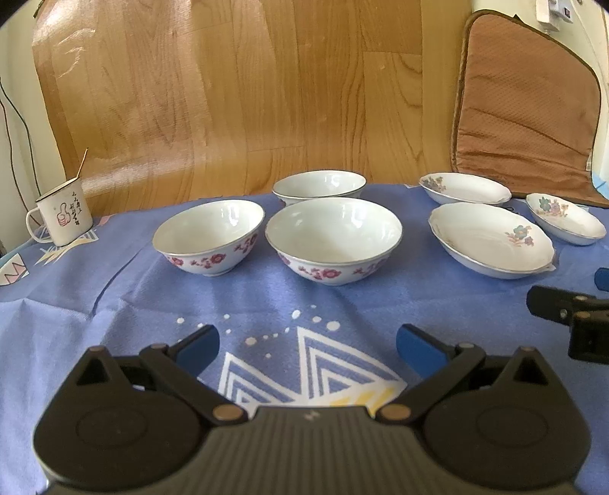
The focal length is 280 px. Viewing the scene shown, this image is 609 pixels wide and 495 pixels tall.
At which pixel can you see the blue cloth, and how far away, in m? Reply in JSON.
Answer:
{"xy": [114, 305], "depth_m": 0.179}

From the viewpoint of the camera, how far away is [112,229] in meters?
0.319

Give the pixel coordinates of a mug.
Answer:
(63, 217)

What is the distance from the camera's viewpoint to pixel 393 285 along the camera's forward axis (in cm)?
18.8

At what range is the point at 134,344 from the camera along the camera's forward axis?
15.6 cm

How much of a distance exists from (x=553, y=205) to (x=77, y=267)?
578 millimetres

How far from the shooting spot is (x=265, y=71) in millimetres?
326

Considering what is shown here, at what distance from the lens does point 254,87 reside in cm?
33.9

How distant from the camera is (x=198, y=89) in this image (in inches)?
13.18

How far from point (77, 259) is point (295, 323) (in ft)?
0.946

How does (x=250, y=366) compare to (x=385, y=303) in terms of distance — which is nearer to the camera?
(x=250, y=366)

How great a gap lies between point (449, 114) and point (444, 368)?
41.0cm

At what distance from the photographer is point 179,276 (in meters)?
0.213

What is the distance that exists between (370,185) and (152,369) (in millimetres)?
324

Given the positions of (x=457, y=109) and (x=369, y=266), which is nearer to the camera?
(x=369, y=266)

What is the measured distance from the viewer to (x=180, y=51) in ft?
0.971

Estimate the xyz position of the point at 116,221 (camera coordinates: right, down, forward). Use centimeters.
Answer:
(-28.5, -6.0, 34.2)

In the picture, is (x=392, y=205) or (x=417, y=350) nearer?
(x=417, y=350)

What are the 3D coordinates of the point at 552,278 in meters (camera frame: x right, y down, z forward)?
(0.194, 0.013, 0.170)
